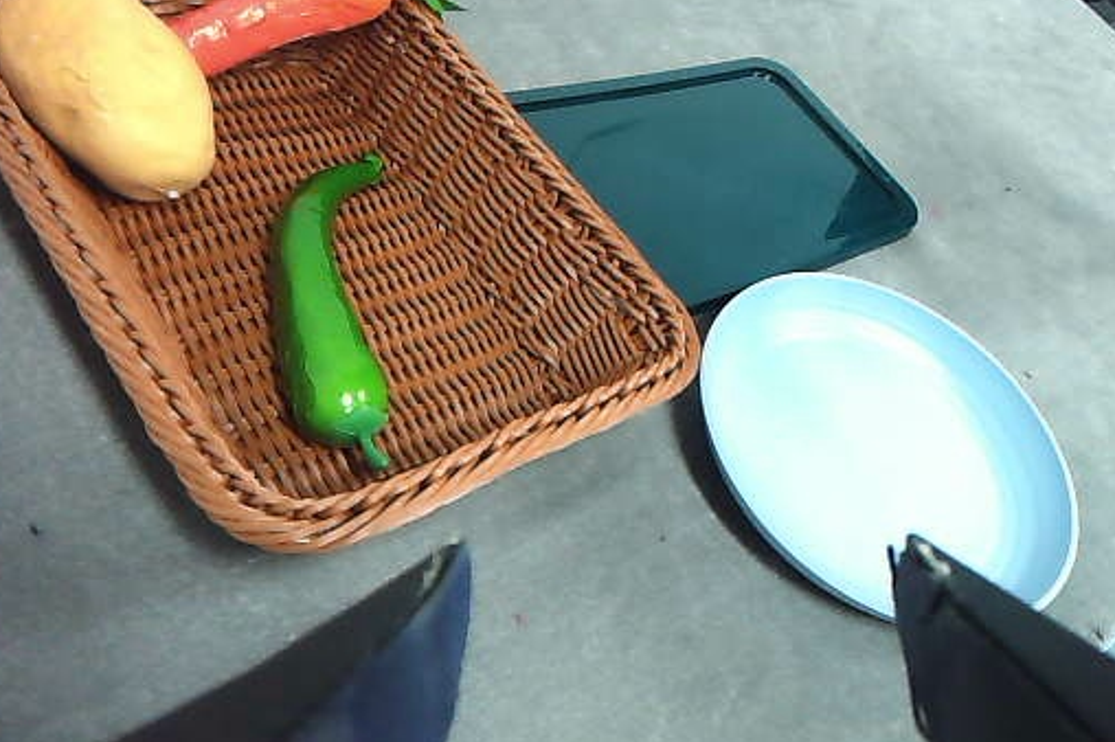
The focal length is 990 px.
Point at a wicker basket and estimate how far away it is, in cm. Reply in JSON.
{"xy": [525, 330], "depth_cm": 43.0}
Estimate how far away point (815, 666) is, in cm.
40.2
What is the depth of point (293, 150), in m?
0.45
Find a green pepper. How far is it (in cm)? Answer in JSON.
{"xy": [334, 380], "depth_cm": 34.5}
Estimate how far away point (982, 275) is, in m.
0.63
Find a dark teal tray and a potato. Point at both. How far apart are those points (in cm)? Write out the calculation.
Dark teal tray: pixel (721, 165), depth ≈ 58.2 cm
Potato: pixel (91, 62), depth ≈ 35.0 cm
Difference across the image ≈ 22.9 cm
Depth difference = 58.2 − 35.0 = 23.2 cm
Total distance = √(difference across the image² + depth difference²) = √(22.9² + 23.2²) = 32.6 cm
